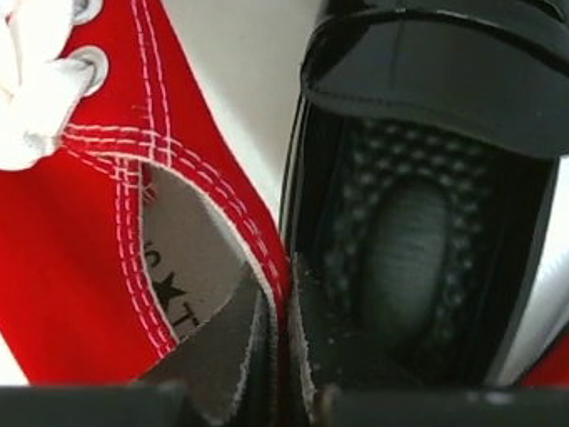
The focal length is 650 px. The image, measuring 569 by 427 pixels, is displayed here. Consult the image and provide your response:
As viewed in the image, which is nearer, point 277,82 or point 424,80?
point 424,80

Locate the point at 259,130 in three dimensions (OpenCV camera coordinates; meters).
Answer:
(-0.011, -0.035, 0.276)

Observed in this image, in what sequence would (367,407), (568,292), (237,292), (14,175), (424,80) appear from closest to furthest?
(367,407), (237,292), (14,175), (424,80), (568,292)

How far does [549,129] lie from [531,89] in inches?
0.49

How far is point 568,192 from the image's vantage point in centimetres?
26.2

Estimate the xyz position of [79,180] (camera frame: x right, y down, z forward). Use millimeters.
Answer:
(-44, -7, 139)

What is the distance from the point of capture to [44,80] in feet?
0.414

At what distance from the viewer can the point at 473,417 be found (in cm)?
3.3

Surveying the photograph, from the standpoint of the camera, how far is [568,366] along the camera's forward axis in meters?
0.233

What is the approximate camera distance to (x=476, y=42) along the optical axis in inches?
7.13

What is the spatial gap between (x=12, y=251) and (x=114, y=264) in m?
0.026

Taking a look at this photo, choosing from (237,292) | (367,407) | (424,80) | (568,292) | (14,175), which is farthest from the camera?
(568,292)

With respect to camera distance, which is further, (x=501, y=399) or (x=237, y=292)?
(x=237, y=292)

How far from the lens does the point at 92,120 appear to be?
130 millimetres

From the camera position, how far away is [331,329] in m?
0.098

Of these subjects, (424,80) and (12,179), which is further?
(424,80)

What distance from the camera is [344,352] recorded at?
8.9cm

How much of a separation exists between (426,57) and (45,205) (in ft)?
0.354

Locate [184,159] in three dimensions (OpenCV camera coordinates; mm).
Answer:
(-19, -11, 126)

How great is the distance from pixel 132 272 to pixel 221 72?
0.152 metres

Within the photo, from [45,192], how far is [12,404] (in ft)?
0.383

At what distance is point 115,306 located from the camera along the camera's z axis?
143mm

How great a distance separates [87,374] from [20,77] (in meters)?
0.067
